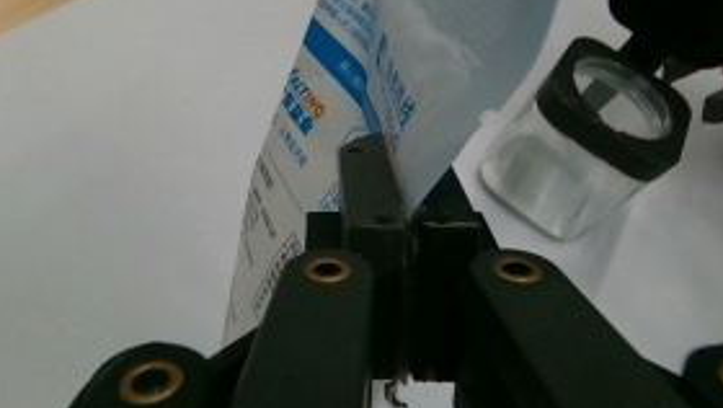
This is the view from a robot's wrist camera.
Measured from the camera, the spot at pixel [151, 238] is 254 mm away.
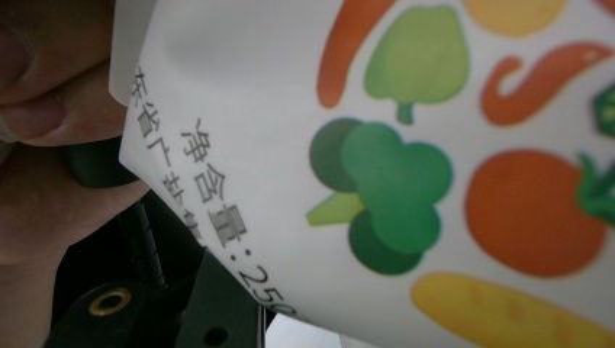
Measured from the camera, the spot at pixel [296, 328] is 334 mm away.
